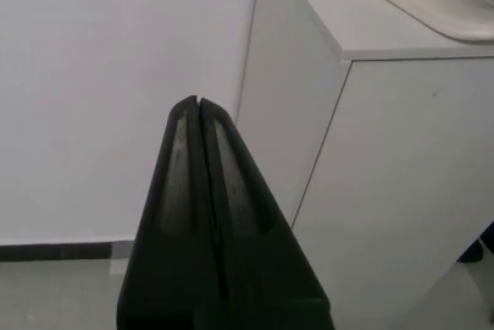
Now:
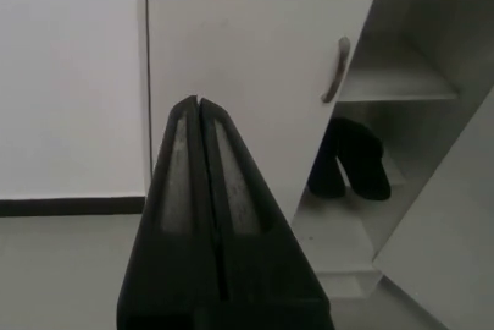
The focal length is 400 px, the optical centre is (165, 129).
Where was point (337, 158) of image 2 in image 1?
hidden
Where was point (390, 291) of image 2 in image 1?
out of view
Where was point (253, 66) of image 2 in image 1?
[452, 138]
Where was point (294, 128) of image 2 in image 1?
[470, 200]
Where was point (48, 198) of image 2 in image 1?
[108, 240]
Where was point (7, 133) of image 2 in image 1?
[73, 176]
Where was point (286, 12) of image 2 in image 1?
out of view
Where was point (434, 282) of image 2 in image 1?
out of view
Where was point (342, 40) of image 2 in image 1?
out of view
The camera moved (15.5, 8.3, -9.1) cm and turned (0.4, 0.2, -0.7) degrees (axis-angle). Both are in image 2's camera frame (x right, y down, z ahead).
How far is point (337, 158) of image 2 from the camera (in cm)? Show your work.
In image 1: hidden, so can't triangulate
Depth ≈ 74.9 cm
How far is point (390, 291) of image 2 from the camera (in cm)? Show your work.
In image 1: out of view, so can't triangulate
Depth ≈ 89.7 cm
